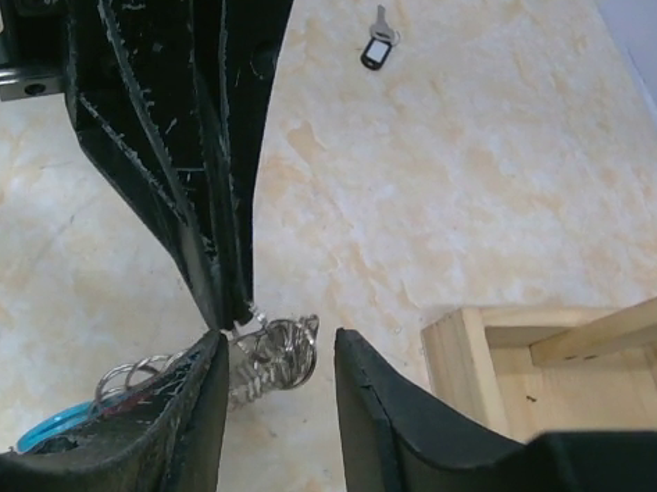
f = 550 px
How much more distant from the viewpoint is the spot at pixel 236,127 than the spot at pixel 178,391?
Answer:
About 4.2 centimeters.
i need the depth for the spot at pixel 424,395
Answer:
About 9.8 centimeters.
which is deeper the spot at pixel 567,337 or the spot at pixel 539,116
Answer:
The spot at pixel 539,116.
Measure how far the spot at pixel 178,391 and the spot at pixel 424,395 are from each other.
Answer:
About 4.4 centimeters.
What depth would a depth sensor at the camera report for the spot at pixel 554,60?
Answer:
About 64.4 centimeters.
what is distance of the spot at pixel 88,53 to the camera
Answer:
About 13.7 centimeters.
